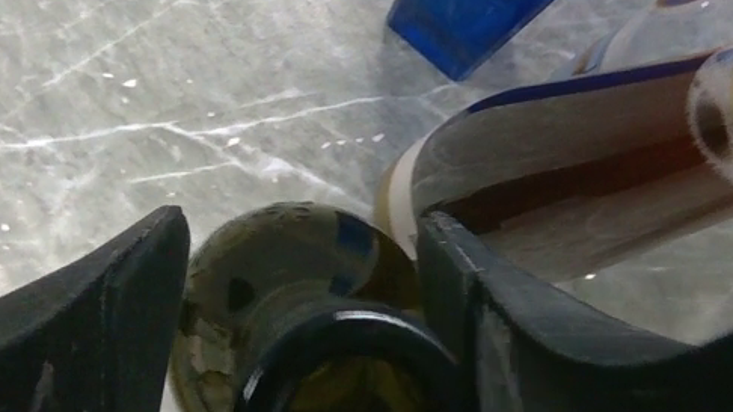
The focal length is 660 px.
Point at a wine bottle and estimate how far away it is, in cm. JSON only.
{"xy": [590, 165], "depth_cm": 16.3}
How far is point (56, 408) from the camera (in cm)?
8.0
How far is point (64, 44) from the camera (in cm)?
37.1
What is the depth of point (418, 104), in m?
0.39
